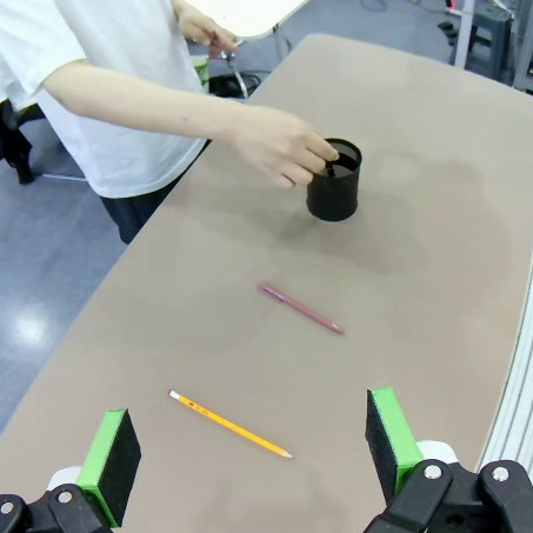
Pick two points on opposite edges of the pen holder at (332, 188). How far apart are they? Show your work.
Actual size ≈ 12.7 cm
Opposite edges: (330, 221), (338, 139)
Apparent size = sqrt((338 - 330)^2 + (221 - 139)^2) = 82 px
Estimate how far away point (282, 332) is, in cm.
57.7
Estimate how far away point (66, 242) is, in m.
2.00
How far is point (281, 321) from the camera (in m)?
0.58
